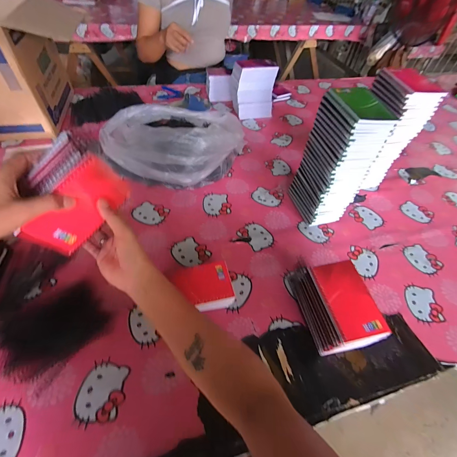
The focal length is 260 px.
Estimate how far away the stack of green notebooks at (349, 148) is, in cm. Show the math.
Endpoints: (369, 89), (304, 220)
Actual size ≈ 34.3 cm
Apparent size = √((369 − 304)² + (220 − 89)²) = 146 px
Depth = focal length × actual size / apparent size = 260 × 34.3 / 146 = 61.1 cm
